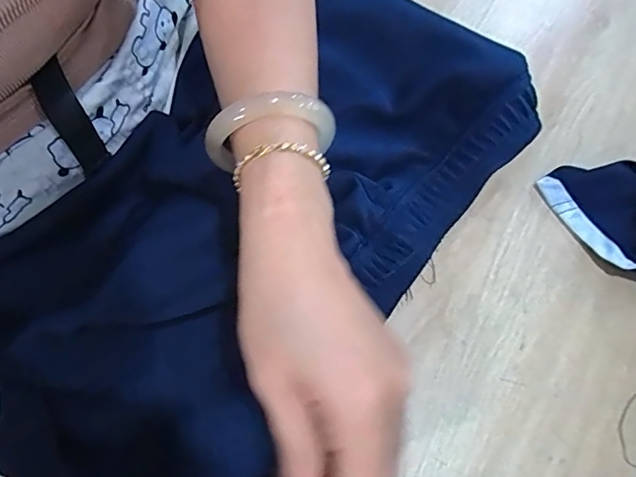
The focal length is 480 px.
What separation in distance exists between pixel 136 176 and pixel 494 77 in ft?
0.86

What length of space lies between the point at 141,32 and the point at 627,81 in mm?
376

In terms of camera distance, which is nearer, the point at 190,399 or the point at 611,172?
the point at 190,399

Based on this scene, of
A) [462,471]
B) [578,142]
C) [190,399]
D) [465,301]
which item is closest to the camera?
[190,399]

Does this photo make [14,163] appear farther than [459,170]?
No

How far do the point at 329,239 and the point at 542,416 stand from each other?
0.19 meters

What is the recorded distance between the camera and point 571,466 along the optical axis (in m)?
0.32

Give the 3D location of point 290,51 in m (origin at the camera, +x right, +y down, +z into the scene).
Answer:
(-0.017, -0.101, 0.265)

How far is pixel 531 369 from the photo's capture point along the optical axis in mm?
335

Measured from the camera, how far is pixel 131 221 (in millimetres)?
352

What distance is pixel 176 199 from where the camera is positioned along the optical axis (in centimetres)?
32.7

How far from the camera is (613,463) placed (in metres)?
0.32

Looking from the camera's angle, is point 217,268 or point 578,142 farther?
point 578,142

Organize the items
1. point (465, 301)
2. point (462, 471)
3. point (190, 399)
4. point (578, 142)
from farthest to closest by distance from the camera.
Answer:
point (578, 142) → point (465, 301) → point (462, 471) → point (190, 399)

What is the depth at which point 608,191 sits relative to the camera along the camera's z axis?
37.0 cm

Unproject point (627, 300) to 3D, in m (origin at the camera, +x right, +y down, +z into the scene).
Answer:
(0.201, 0.042, 0.365)

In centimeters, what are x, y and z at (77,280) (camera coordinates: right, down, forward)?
(-17.9, 3.1, 33.4)

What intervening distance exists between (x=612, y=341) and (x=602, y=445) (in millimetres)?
66

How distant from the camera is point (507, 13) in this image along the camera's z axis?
43.9 centimetres

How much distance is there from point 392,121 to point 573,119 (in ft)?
0.50

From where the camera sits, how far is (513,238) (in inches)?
14.41

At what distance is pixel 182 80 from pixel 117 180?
9.9 centimetres

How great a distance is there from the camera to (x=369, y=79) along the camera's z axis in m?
0.36
